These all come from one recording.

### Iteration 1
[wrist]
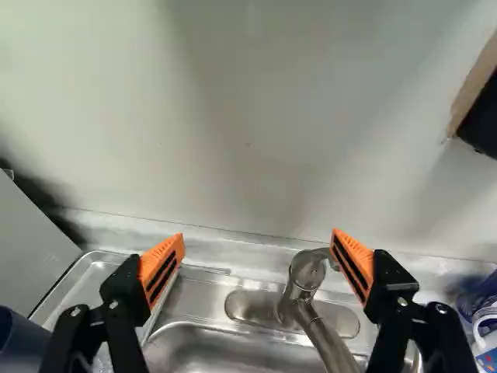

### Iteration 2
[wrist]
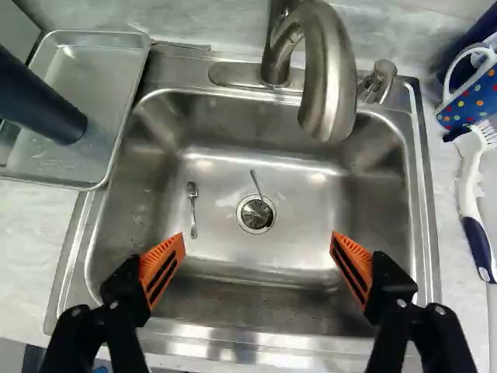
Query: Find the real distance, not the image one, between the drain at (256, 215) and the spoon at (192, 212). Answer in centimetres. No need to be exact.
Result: 18cm
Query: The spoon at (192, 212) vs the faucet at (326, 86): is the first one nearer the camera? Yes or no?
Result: no
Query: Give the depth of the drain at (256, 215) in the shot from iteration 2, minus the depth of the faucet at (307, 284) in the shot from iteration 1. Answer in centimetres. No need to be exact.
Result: 28cm
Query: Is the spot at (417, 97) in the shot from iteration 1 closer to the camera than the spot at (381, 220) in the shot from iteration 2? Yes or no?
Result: yes
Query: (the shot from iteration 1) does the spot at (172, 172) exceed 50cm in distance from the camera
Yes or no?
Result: no
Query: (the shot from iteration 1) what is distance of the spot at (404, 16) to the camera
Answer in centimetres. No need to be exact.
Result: 16cm
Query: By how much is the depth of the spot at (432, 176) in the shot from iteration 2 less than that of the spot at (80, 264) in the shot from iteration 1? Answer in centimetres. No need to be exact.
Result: 6cm
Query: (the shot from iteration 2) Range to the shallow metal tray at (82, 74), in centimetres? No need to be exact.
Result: 37cm
